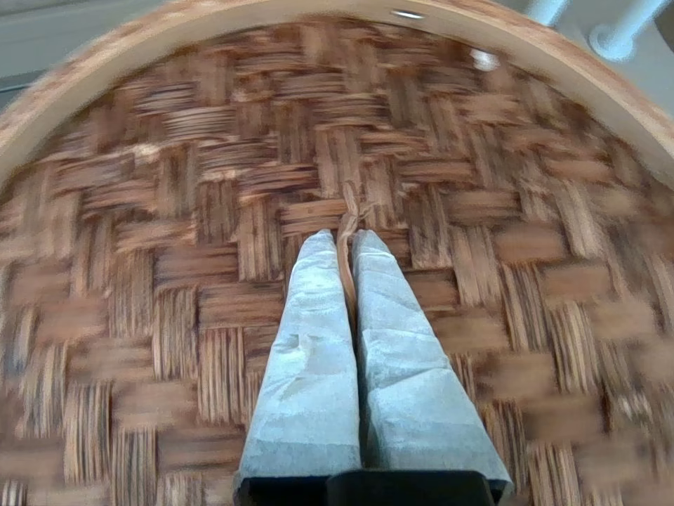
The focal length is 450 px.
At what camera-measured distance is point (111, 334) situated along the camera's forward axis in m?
0.14

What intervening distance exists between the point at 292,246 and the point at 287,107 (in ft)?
0.19

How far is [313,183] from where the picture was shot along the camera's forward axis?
16.2 cm

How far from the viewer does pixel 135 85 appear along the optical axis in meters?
0.17

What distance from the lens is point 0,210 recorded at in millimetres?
154

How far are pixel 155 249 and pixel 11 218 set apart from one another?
0.06m

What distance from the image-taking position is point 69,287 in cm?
14.8

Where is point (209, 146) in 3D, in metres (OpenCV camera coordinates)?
(-0.048, -0.040, 0.165)

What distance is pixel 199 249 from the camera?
0.500 feet

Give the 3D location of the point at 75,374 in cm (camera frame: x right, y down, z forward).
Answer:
(-8.5, 3.9, 14.0)

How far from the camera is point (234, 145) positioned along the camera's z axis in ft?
0.54

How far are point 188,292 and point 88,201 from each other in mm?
52

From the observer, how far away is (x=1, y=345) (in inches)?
5.57

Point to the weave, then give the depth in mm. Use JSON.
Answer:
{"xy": [204, 282], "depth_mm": 150}
